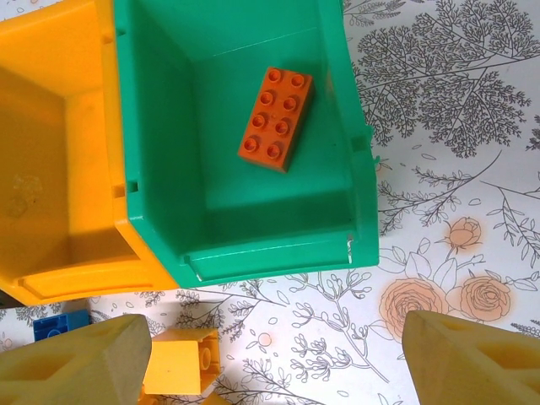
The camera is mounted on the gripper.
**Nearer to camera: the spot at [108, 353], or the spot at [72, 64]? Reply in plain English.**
In the depth comparison of the spot at [108, 353] and the spot at [72, 64], the closer one is the spot at [108, 353].

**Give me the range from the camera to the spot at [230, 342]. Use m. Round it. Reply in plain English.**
The spot at [230, 342] sits 0.23 meters from the camera.

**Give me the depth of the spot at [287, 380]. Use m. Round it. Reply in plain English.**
The spot at [287, 380] has a depth from the camera of 0.21 meters.

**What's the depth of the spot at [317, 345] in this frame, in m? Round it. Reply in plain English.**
The distance from the camera to the spot at [317, 345] is 0.21 meters.

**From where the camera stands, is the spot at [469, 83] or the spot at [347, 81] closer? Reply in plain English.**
Looking at the spot at [469, 83] and the spot at [347, 81], the camera sits closer to the spot at [347, 81].

